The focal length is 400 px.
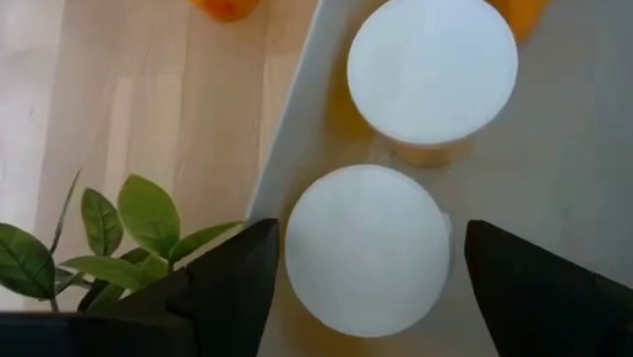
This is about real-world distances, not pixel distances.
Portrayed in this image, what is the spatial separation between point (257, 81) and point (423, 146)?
100 mm

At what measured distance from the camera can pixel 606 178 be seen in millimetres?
137

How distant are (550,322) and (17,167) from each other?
25.1 cm

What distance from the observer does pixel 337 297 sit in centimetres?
9.8

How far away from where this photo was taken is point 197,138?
0.602ft

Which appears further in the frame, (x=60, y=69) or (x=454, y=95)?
(x=60, y=69)

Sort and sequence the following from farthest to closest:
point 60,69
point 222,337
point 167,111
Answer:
point 60,69, point 167,111, point 222,337

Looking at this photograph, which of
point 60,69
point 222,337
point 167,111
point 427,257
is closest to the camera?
point 222,337

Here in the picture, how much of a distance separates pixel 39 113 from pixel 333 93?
183 millimetres

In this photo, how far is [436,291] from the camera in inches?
3.67

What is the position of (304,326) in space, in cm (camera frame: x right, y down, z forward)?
(-0.5, 6.0, 16.2)

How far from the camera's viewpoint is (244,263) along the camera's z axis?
0.263 ft

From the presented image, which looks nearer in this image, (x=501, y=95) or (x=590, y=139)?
(x=501, y=95)

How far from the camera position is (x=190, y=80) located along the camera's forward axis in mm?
189

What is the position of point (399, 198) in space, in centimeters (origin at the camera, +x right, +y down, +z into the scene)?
(2.1, 0.5, 9.8)

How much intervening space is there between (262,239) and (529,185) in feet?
0.351

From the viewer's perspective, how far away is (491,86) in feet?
0.312

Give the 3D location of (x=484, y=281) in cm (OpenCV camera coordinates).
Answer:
(4.0, 2.5, 9.4)

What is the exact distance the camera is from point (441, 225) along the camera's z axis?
94 mm

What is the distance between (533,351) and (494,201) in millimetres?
82

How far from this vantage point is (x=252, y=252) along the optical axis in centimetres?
8.5

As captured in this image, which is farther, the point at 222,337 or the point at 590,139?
the point at 590,139

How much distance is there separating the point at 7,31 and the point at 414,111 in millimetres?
252
